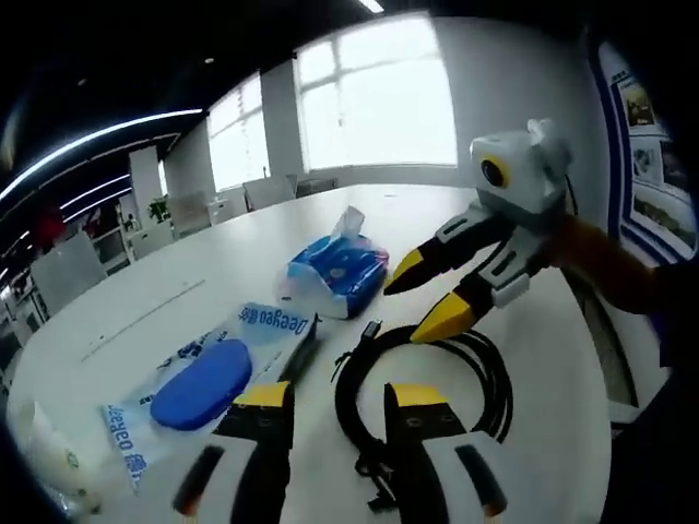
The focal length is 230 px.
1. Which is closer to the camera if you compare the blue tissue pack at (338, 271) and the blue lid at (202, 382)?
The blue lid
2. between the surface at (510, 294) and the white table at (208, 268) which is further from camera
The white table at (208, 268)
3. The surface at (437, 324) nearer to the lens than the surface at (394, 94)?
Yes
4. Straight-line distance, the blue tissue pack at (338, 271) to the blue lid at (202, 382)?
About 18.6cm
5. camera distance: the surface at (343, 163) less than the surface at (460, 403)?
No
